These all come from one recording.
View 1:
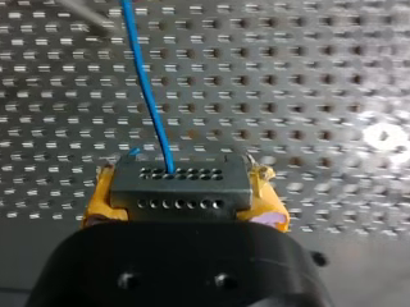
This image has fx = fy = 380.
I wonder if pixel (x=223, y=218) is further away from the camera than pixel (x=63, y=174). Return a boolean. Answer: false
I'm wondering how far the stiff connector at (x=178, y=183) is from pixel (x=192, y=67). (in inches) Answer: 7.2 in
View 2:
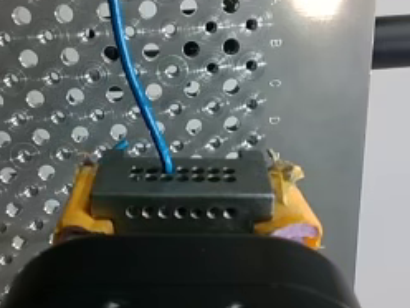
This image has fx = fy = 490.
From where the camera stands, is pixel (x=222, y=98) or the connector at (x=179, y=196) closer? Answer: the connector at (x=179, y=196)
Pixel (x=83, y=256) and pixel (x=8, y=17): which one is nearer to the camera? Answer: pixel (x=83, y=256)
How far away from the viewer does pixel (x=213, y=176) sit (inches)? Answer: 4.9 in
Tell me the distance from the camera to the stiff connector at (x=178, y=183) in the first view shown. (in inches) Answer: 4.7 in
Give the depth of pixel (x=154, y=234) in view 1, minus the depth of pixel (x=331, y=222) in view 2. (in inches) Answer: -8.2 in
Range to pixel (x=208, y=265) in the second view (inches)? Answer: 3.2 in
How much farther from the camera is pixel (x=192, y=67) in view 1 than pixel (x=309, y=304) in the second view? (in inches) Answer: 8.3 in
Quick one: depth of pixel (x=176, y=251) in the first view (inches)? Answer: 3.1 in
